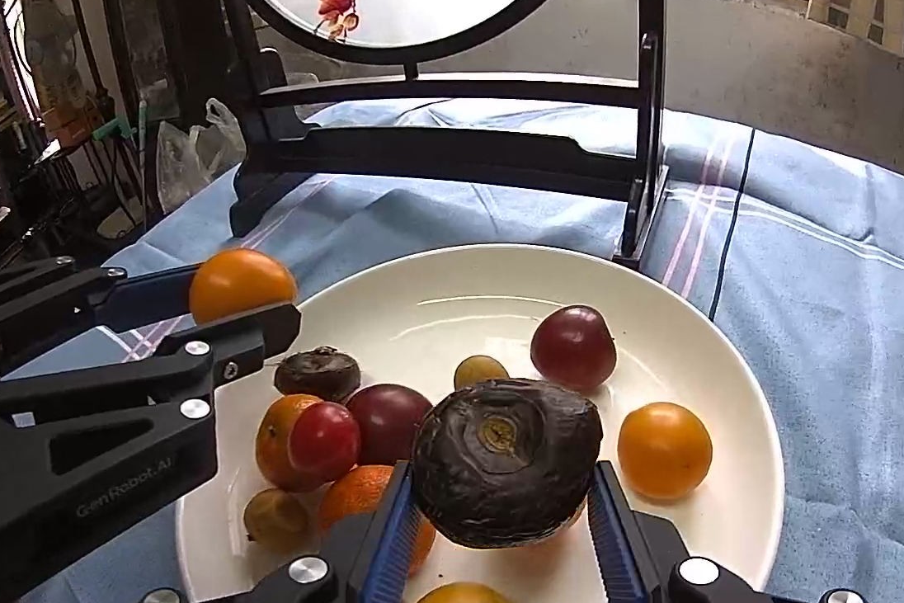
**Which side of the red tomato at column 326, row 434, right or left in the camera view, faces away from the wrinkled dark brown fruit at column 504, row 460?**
Left.

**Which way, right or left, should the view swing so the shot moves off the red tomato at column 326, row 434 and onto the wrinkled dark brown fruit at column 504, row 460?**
Right.

